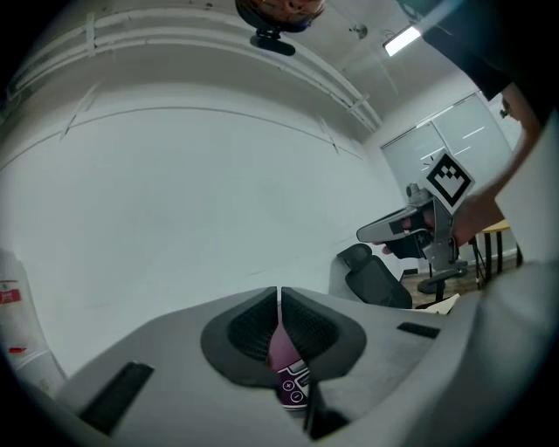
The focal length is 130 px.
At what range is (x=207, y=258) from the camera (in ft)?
1.69

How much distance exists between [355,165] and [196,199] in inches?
77.13

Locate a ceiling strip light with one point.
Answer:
[401,39]

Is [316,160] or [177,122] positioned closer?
[177,122]

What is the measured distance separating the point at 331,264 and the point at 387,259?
1.15m

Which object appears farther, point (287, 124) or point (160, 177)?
point (287, 124)

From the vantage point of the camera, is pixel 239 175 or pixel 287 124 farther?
pixel 287 124

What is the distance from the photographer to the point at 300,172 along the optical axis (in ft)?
3.20

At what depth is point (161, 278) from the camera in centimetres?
39.9

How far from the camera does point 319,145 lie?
1282 millimetres

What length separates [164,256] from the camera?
0.43 m

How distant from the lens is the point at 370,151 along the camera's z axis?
2059 mm

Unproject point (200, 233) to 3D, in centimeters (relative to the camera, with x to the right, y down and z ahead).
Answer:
(-34.3, 4.5, 53.2)

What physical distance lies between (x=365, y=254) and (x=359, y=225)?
41.4 cm

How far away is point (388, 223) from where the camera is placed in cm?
15.8

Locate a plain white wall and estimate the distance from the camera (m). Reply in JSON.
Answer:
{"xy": [218, 192], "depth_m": 0.625}

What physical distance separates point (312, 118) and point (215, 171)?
1.65 meters

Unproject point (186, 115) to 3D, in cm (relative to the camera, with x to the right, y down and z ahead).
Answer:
(-62.7, -74.0, 63.9)

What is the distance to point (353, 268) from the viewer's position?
762 mm
